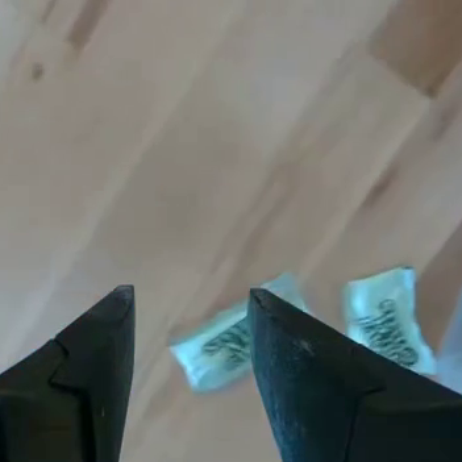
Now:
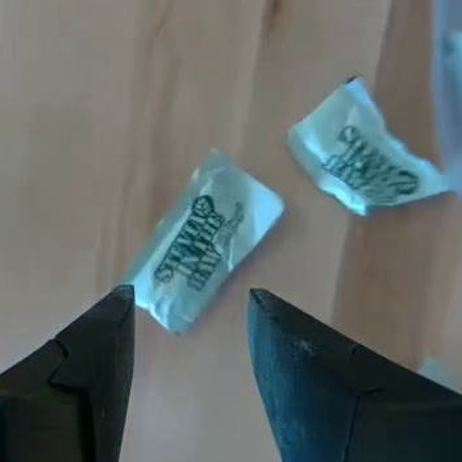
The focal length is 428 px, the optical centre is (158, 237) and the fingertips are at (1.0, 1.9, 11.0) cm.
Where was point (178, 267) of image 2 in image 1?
[223, 347]
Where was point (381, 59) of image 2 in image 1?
[434, 260]
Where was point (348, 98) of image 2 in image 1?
[398, 279]
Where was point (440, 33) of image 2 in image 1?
out of view
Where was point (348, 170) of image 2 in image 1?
[373, 331]
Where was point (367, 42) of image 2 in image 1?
[431, 244]
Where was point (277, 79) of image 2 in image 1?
[356, 241]
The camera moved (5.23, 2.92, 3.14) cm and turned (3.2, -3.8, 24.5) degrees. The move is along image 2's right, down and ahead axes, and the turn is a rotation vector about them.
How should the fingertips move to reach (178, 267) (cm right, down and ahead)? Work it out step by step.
In image 1: (223, 347)
Lens distortion: small
With the camera's turn undone = (223, 347) rotated by (-3.2, 3.8, -24.5) degrees = (299, 330)
Shift in x = 299 - 178 = 121 px
Pixels from centre = 299 - 158 = 141 px
Depth = (focal length * move right - pixels from centre * move ahead) / shift = (428 * 5.23 - 141 * 3.14) / 121 = (2238.44 - 442.74) / 121 = 1795.7 / 121 = 14.8 cm
Right of the camera = (x - centre x) * depth / focal length = (178 - 158) * 14.8 / 428 = 0.7 cm
Down from the camera = (y - centre y) * depth / focal length = (267 - 237) * 14.8 / 428 = 1.0 cm
Offset = (right, down, depth) - fingertips = (0.7, 1.0, 14.8) - (1.0, 1.9, 11.0) = (-0.3, -0.9, 3.8) cm
If I closed now, would that point be between the fingertips? no
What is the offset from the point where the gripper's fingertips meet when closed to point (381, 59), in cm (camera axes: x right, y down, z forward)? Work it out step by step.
In image 1: (434, 260)
Lens distortion: small
With the camera's turn undone = (434, 260) rotated by (-3.2, 3.8, -24.5) degrees = (463, 157)
Shift in y = 157 - 59 = 98 px
Pixels from centre = 157 - 237 = -80 px
Depth = (focal length * move down - pixels from centre * move ahead) / shift = (428 * 2.92 - (-80) * 3.14) / 98 = (1249.76 - (-251.2)) / 98 = 1500.96 / 98 = 15.3 cm
Right of the camera = (x - centre x) * depth / focal length = (381 - 158) * 15.3 / 428 = 8.0 cm
Down from the camera = (y - centre y) * depth / focal length = (59 - 237) * 15.3 / 428 = -6.4 cm
Offset = (right, down, depth) - fingertips = (8.0, -6.4, 15.3) - (1.0, 1.9, 11.0) = (7.0, -8.3, 4.3) cm
If I closed now, would that point be between the fingertips? no
